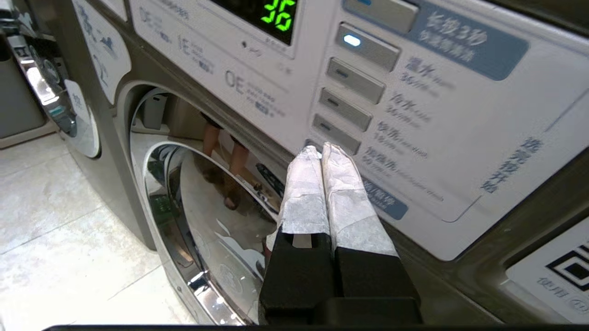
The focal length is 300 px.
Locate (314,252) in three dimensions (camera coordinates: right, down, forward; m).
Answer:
(0.006, 0.024, 0.082)

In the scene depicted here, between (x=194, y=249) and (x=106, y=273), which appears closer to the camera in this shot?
(x=194, y=249)

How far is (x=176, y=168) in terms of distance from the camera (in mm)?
563

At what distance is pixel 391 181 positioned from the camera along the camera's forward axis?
6.12 inches

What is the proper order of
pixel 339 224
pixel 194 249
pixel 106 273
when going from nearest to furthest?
pixel 339 224, pixel 194 249, pixel 106 273

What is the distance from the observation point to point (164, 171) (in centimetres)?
56.5

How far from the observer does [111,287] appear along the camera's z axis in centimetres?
103.1

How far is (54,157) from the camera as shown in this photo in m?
1.454

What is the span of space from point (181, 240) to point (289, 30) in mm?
604

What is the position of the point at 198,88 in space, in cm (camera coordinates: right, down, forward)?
(-7.3, -6.0, 23.3)

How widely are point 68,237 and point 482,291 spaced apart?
1398 millimetres

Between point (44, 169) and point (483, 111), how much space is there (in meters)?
1.767

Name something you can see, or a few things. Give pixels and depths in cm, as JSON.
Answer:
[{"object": "lowest grey button", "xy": [336, 134], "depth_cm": 16.2}]

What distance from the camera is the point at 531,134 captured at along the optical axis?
105mm

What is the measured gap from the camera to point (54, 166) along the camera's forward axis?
141.8cm

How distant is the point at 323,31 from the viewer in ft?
0.445

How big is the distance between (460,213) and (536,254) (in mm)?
34

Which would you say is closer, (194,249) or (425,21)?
(425,21)
